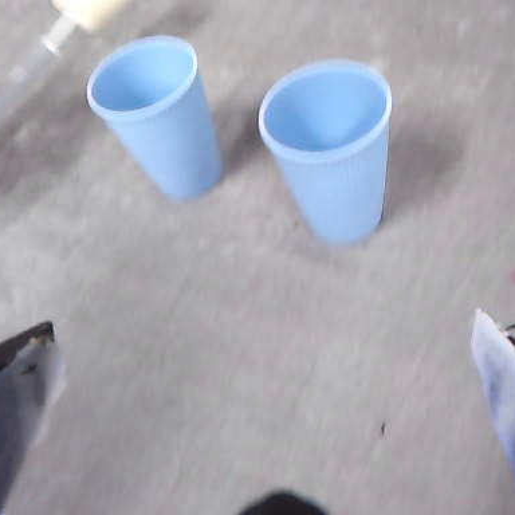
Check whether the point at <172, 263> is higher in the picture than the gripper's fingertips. yep
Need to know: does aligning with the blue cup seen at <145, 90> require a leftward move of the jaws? yep
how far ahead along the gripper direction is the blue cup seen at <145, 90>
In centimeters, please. 35.6 cm
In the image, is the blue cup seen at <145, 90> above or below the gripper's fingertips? above
